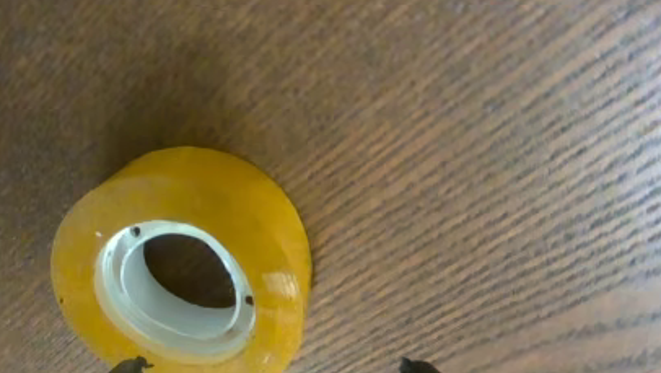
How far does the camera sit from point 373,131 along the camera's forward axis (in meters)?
0.11

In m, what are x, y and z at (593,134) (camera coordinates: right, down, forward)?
(0.051, -0.010, 0.109)

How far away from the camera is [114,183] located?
103mm

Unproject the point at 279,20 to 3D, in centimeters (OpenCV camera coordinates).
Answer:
(-1.1, -3.4, 10.7)

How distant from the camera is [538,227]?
0.383 ft

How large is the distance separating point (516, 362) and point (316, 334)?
0.156 ft

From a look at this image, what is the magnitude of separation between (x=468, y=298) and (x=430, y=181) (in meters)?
0.03

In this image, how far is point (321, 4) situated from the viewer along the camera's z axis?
0.345ft

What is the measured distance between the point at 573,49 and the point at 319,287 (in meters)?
0.07

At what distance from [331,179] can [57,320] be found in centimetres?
8.8

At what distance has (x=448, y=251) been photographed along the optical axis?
0.396 feet

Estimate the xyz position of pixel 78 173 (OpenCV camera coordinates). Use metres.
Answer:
(-0.061, -0.003, 0.123)

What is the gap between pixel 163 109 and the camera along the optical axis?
0.12 meters

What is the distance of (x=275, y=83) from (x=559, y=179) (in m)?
0.06

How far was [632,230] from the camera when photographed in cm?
11.5

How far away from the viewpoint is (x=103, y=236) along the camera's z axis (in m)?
0.11

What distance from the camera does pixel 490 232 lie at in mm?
118

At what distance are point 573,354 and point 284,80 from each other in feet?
0.30
